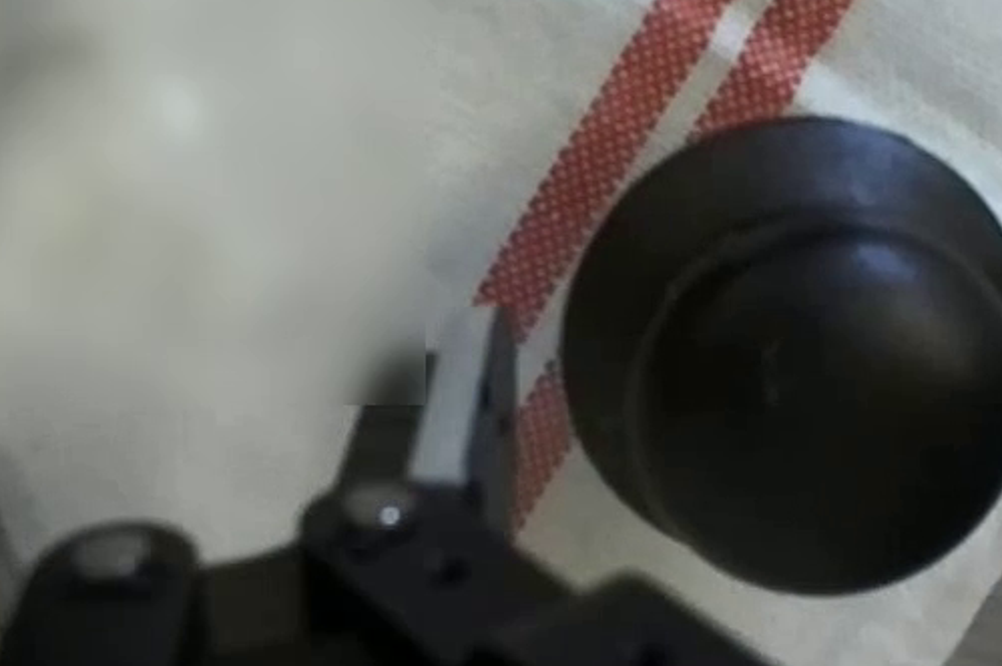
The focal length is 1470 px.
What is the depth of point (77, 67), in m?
0.207
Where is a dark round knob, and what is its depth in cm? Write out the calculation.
Position in the image: (798, 331)
Edges: (796, 119), (796, 590)
Apparent span = 590 − 119 = 471 px
Real span ≈ 5.7 cm
Depth = focal length × real span ÷ apparent span = 1470 × 5.7 ÷ 471 = 17.8 cm
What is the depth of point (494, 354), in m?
0.144
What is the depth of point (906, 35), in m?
0.212
